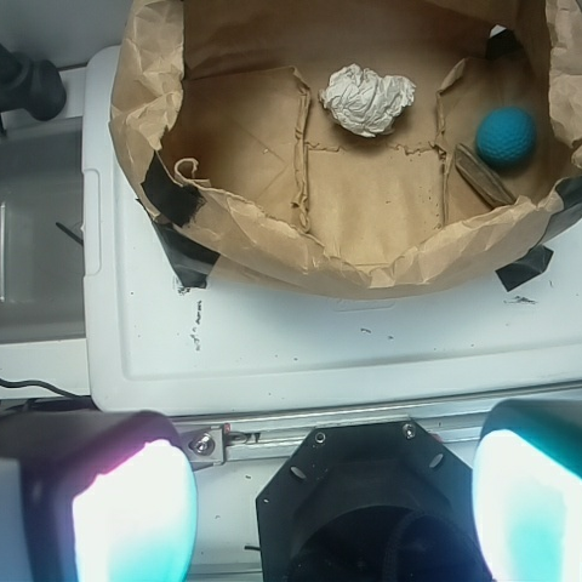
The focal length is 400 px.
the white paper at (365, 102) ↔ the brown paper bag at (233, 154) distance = 10.6 centimeters.
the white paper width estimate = 5.2 centimeters.
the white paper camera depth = 26.8 centimeters.
